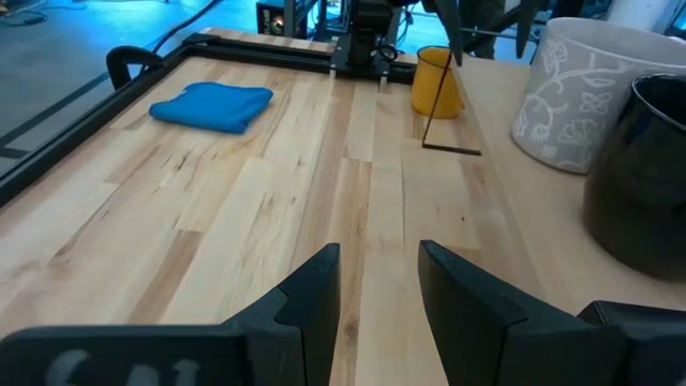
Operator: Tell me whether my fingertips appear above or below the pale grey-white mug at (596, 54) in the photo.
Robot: below
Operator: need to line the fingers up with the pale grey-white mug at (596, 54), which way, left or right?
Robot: right
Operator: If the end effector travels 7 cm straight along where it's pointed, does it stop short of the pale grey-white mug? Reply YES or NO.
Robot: YES
